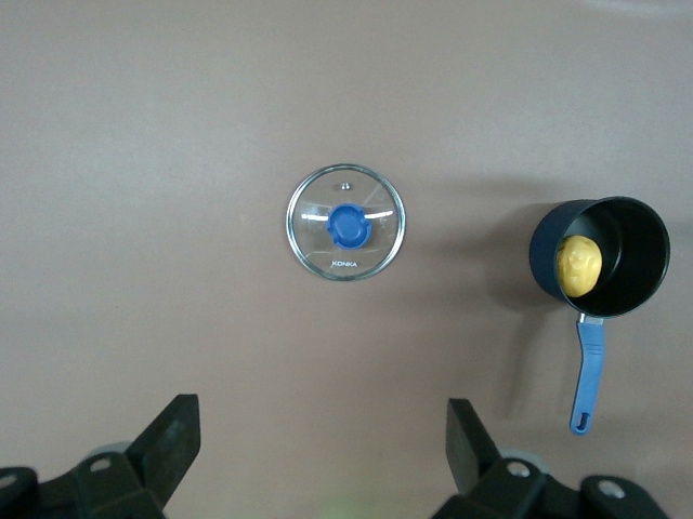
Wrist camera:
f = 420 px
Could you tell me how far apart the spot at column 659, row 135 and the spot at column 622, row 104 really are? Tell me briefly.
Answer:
~80 mm
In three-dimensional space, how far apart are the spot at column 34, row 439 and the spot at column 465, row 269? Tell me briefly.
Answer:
Somewhere around 706 mm.
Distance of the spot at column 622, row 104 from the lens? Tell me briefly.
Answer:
About 627 mm from the camera.
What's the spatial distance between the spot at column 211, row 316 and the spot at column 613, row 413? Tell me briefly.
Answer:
Close to 681 mm.
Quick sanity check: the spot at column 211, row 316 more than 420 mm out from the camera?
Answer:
Yes.
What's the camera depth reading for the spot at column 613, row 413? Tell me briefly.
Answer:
705 mm.
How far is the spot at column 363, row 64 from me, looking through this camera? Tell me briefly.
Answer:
About 588 mm from the camera.
